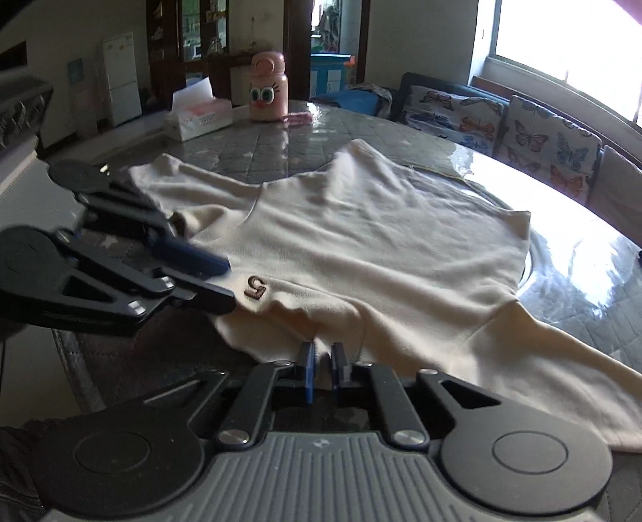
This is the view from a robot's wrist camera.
- camera to point <360, 218> distance pls
Tell me briefly.
- The depth of point <360, 218> is 308 mm.
- is the camera less than 540 mm away from point <358, 251>
(Y/N)
- Y.
- What's the camera's distance to point <376, 216>? Tell me briefly.
- Point <376, 216> has a depth from the camera of 313 mm.
- Okay, point <208, 215> versus point <355, 161>: which one's closer to the camera? Tell me briefly.
- Comparing point <208, 215> with point <355, 161>, the nearer to the camera is point <208, 215>.
